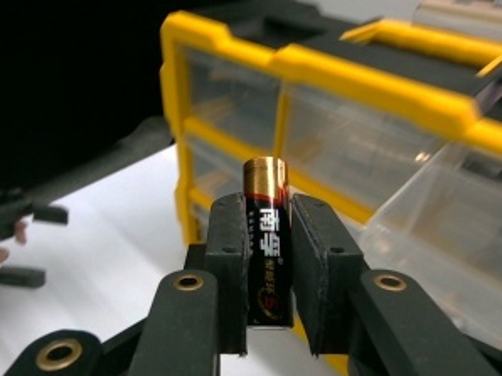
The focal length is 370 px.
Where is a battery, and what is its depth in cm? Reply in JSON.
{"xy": [265, 184], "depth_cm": 9.3}
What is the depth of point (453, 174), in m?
0.194
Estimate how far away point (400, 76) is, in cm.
22.6
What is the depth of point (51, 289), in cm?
47.5
